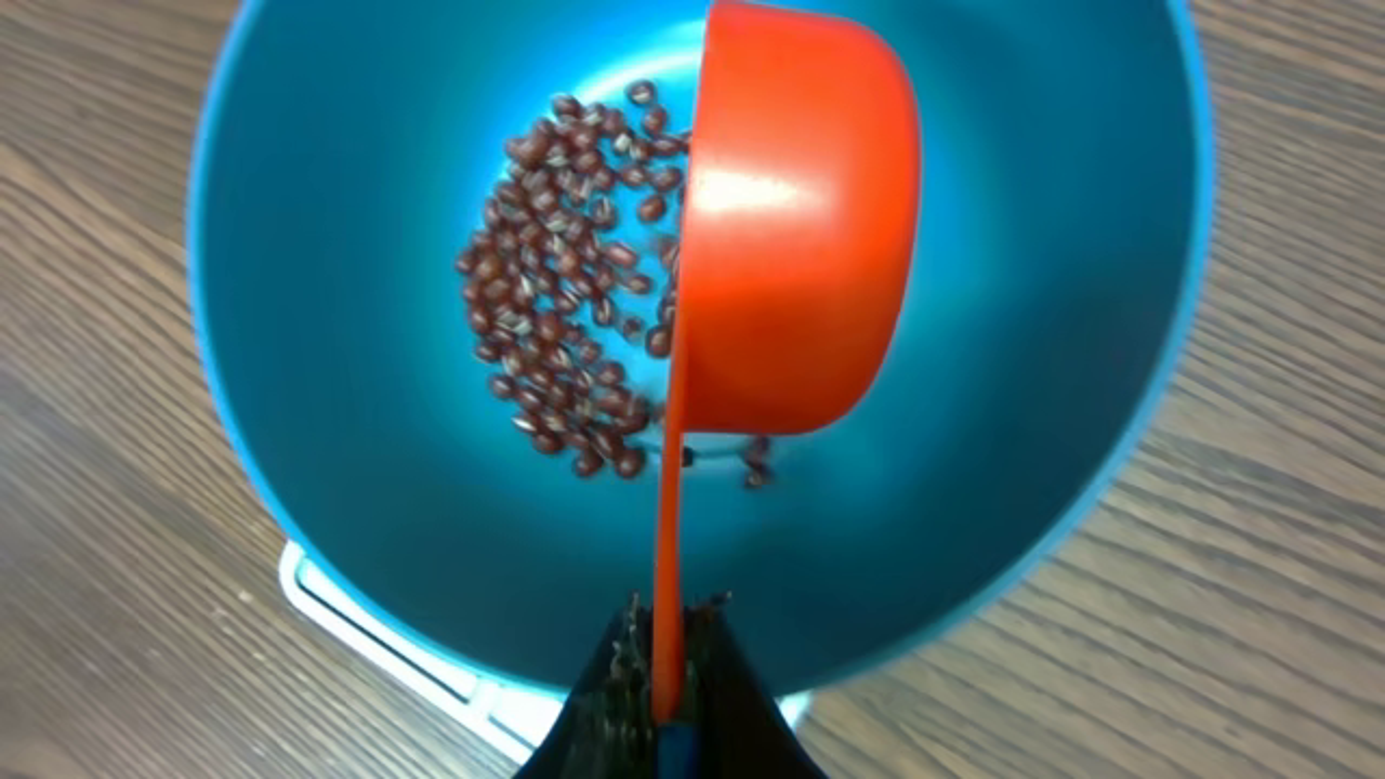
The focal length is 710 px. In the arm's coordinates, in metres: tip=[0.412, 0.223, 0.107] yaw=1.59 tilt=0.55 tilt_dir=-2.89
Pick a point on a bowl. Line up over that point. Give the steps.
Bowl: pixel (373, 98)
Going straight down, the gripper lands at: (721, 582)
Offset right in the picture ≈ -0.073 m
Offset up in the picture ≈ 0.101 m
Picture right, in the arm's axes = (cos(yaw), sin(yaw)) = (cos(1.59), sin(1.59)) = (-0.019, 1.000)
Picture up, in the arm's axes = (-sin(yaw), cos(yaw)) = (-1.000, -0.019)
Move = offset right × picture right + offset up × picture up = -0.073 × (-0.019, 1.000) + 0.101 × (-1.000, -0.019) = (-0.100, -0.075) m
Goal = tip + move = (0.412, 0.223) + (-0.100, -0.075) = (0.312, 0.148) m
Length of the move = √((-0.100)² + (-0.075)²) = 0.125 m
Lined up before moving (within 0.02 m)? 0.125 ≥ 0.02, so no
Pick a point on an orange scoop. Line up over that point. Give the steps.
Orange scoop: pixel (806, 161)
Going straight down, the gripper lands at: (721, 582)
Offset right in the picture ≈ 0.017 m
Offset up in the picture ≈ 0.063 m
Picture right, in the arm's axes = (cos(yaw), sin(yaw)) = (cos(1.59), sin(1.59)) = (-0.019, 1.000)
Picture up, in the arm's axes = (-sin(yaw), cos(yaw)) = (-1.000, -0.019)
Move = offset right × picture right + offset up × picture up = 0.017 × (-0.019, 1.000) + 0.063 × (-1.000, -0.019) = (-0.063, 0.016) m
Goal = tip + move = (0.412, 0.223) + (-0.063, 0.016) = (0.349, 0.239) m
Length of the move = √((-0.063)² + 0.016²) = 0.065 m
Lined up before moving (within 0.02 m)? 0.065 ≥ 0.02, so no
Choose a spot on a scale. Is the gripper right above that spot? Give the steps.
Scale: pixel (507, 713)
Going straight down, the gripper lands at: (721, 582)
Offset right in the picture ≈ -0.064 m
Offset up in the picture ≈ -0.046 m
Picture right, in the arm's axes = (cos(yaw), sin(yaw)) = (cos(1.59), sin(1.59)) = (-0.019, 1.000)
Picture up, in the arm's axes = (-sin(yaw), cos(yaw)) = (-1.000, -0.019)
Move = offset right × picture right + offset up × picture up = -0.064 × (-0.019, 1.000) + (-0.046) × (-1.000, -0.019) = (0.047, -0.063) m
Goal = tip + move = (0.412, 0.223) + (0.047, -0.063) = (0.459, 0.160) m
Length of the move = √(0.047² + (-0.063)²) = 0.079 m
Lined up (within 0.02 m)? 0.079 ≥ 0.02, so no
